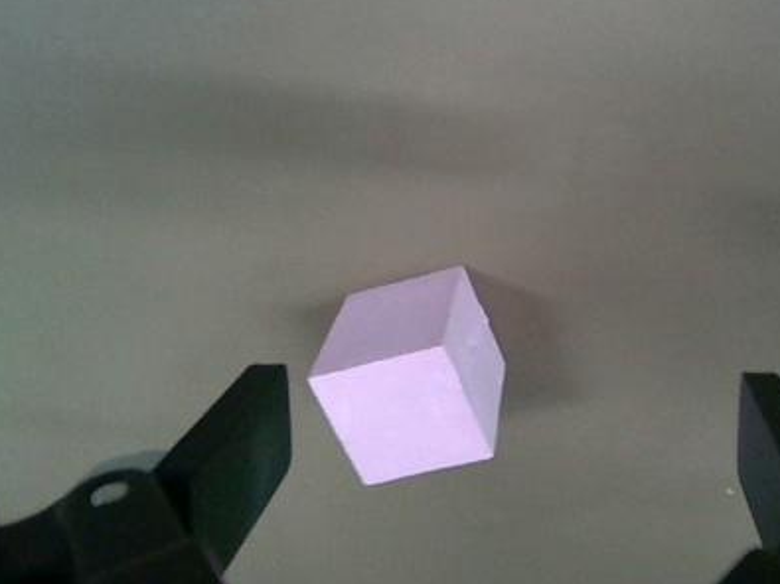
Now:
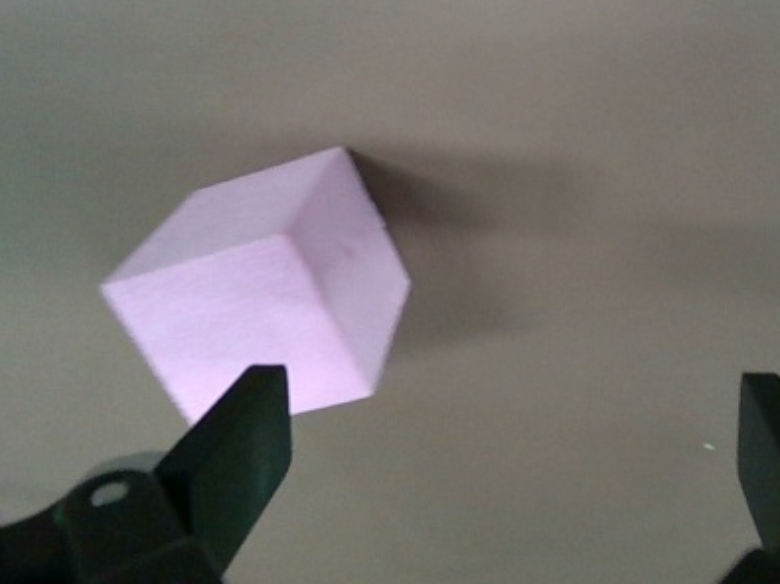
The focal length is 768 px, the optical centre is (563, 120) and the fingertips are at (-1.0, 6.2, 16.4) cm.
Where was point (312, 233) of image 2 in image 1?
[455, 342]
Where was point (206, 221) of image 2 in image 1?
[372, 328]
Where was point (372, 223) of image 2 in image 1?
[483, 323]
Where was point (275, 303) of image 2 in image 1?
[431, 395]
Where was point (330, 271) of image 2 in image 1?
[466, 367]
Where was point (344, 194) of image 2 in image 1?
[468, 305]
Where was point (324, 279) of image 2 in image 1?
[463, 374]
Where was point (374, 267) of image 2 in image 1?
[486, 356]
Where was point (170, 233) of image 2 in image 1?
[345, 336]
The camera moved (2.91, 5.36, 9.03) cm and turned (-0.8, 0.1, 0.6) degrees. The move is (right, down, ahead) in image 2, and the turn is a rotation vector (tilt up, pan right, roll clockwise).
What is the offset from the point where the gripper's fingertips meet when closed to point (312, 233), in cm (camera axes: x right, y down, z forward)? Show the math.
Same point in image 1: (455, 342)
Lens distortion: small
Without the rotation = (455, 342) rotated by (0.8, -0.1, -0.6) degrees = (456, 332)
Disparity in x = 456 - 312 = 144 px
Pixels from centre = 456 - 563 = -107 px
Depth = (focal length · move right - pixels from centre · move ahead) / disparity = (768 · 2.91 - (-107) · 9.03) / 144 = (2234.88 - (-966.21)) / 144 = 3201.09 / 144 = 22.2 cm
Right of the camera = (x - centre x) · depth / focal length = (312 - 563) · 22.2 / 768 = -7.3 cm
Down from the camera = (y - centre y) · depth / focal length = (233 - 120) · 22.2 / 768 = 3.3 cm
Offset = (right, down, depth) - fingertips = (-7.3, 3.3, 22.2) - (-1.0, 6.2, 16.4) = (-6.3, -2.9, 5.8) cm
Between the fingers? no
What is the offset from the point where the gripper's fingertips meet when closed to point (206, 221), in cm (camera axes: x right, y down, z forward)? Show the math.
Same point in image 1: (372, 328)
Lens distortion: small
Without the rotation = (372, 328) rotated by (0.8, -0.1, -0.6) degrees = (373, 319)
Disparity in x = 373 - 206 = 167 px
Pixels from centre = 373 - 563 = -190 px
Depth = (focal length · move right - pixels from centre · move ahead) / disparity = (768 · 2.91 - (-190) · 9.03) / 167 = (2234.88 - (-1715.7)) / 167 = 3950.58 / 167 = 23.7 cm
Right of the camera = (x - centre x) · depth / focal length = (206 - 563) · 23.7 / 768 = -11.0 cm
Down from the camera = (y - centre y) · depth / focal length = (221 - 120) · 23.7 / 768 = 3.1 cm
Offset = (right, down, depth) - fingertips = (-11.0, 3.1, 23.7) - (-1.0, 6.2, 16.4) = (-10.0, -3.1, 7.3) cm
Between the fingers? no
